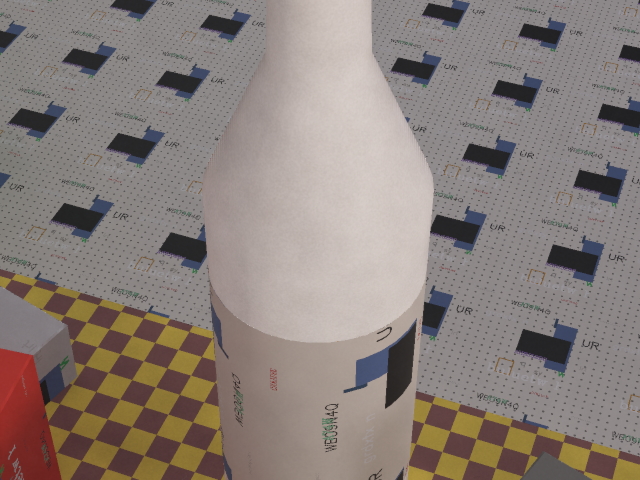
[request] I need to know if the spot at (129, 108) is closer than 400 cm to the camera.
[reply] Yes.
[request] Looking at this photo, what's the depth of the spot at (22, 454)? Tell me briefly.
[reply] Maybe 49.8 cm.
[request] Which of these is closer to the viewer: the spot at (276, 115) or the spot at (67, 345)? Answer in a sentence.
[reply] That's the spot at (276, 115).
